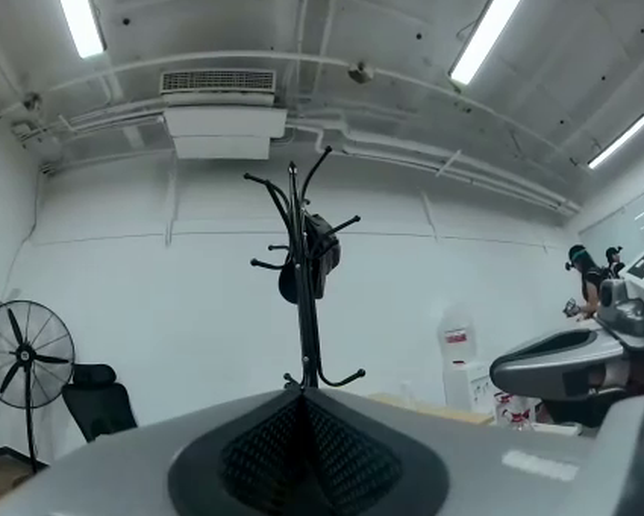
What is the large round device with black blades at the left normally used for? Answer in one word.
Cooling
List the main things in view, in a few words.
Coat stand, fan, chair, water dispenser, people, ceiling lights
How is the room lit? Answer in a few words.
By bright ceiling tube lights
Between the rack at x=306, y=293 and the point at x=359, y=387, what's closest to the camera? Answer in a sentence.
Of the rack at x=306, y=293 and the point at x=359, y=387, nearest the camera position is the rack at x=306, y=293.
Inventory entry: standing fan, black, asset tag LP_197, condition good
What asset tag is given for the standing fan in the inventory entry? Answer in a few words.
LP_197
